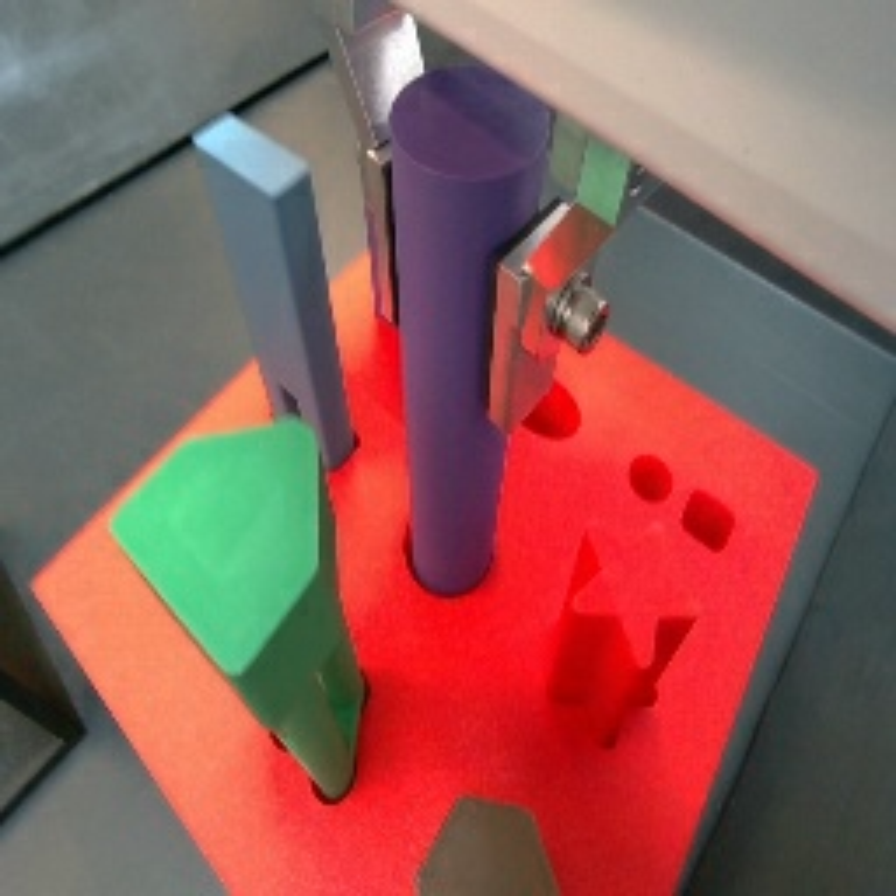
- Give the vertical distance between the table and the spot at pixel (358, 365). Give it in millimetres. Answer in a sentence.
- It's 49 mm up.
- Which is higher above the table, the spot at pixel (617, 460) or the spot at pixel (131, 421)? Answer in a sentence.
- The spot at pixel (617, 460) is higher.
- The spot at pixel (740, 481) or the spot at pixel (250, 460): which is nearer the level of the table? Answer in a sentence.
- The spot at pixel (740, 481) is lower.
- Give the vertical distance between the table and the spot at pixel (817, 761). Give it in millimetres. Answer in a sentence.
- It's 20 mm up.
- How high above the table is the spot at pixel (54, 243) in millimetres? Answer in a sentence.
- It's 0 mm up.
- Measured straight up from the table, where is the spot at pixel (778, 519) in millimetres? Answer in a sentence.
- Its height is 50 mm.
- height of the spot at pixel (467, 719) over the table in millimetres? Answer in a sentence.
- It's 50 mm up.
